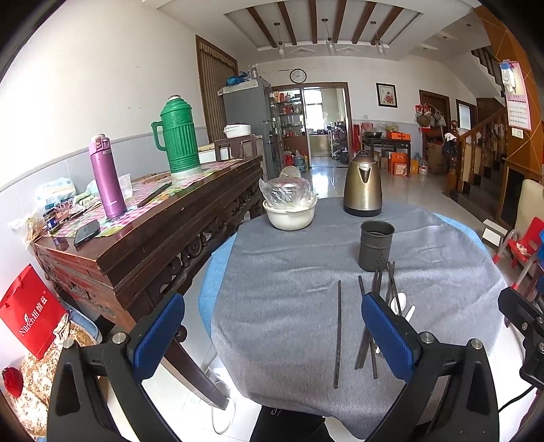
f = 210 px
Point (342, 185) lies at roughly 321 centimetres from the camera.
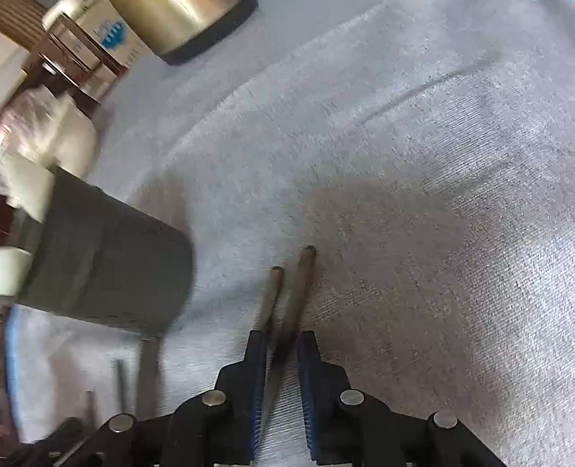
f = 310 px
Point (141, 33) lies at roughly 29 centimetres from the camera.
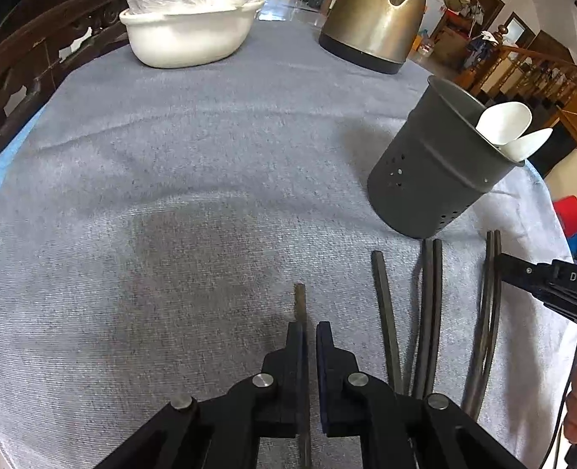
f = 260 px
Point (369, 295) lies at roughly 15 centimetres from the camera.
